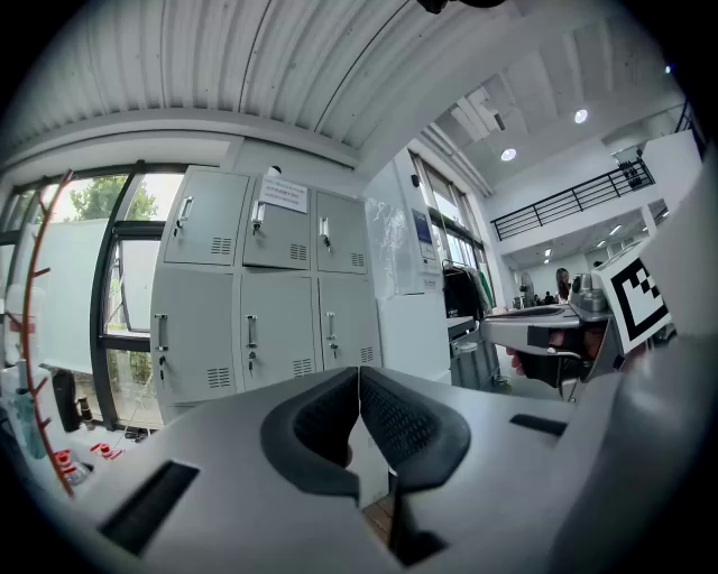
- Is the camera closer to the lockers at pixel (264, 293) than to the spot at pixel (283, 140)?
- Yep.
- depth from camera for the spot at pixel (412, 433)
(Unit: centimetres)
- I'd estimate 6.1 centimetres.
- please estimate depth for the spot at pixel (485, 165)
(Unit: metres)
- It's roughly 3.945 metres from the lens.
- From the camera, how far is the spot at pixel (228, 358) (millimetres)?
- That's 456 millimetres.
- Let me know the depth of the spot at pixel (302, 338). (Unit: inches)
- Roughly 24.0 inches from the viewpoint.
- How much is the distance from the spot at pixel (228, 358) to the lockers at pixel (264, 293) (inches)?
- My estimate is 10.1 inches.
